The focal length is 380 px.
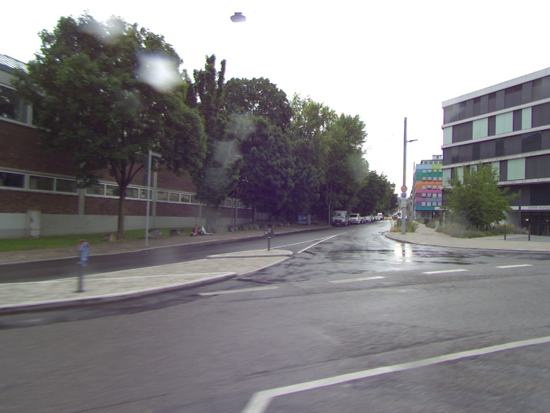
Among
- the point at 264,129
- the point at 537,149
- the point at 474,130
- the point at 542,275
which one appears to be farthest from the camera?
the point at 474,130

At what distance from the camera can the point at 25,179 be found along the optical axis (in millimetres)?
19783

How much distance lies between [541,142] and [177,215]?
5069 centimetres

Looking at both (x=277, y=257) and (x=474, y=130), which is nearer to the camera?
(x=277, y=257)

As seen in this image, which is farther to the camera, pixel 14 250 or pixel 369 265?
pixel 14 250

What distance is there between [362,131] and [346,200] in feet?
42.2

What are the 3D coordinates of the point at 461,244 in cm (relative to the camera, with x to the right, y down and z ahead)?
(962, 189, 1935)

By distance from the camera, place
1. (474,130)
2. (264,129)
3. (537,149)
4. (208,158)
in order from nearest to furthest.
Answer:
(208,158) < (264,129) < (537,149) < (474,130)

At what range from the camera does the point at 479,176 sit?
29.6 metres

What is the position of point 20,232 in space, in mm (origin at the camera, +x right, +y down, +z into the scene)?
(-13244, 1299, 19588)

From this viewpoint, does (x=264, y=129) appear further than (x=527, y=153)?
No

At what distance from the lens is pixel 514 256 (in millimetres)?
13168

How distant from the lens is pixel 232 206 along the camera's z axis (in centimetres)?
4373

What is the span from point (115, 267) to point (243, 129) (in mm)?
25593

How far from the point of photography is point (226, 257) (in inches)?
505

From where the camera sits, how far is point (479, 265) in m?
11.0

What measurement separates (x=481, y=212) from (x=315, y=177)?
1899 cm

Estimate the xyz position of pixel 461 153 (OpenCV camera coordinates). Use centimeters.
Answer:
(3204, -862, 6446)

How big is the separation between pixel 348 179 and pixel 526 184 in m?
25.6

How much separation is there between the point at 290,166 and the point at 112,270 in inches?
1387

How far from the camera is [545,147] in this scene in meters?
50.9

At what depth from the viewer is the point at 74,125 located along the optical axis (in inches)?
758

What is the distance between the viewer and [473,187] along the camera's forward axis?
2933 cm
